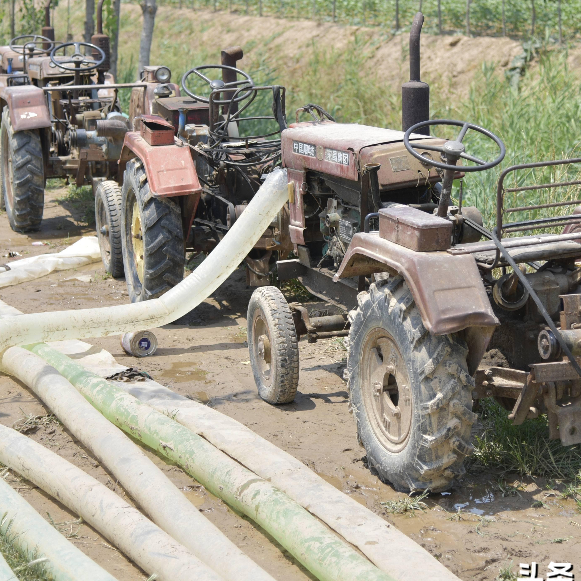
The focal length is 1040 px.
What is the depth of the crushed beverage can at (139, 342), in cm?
612.9
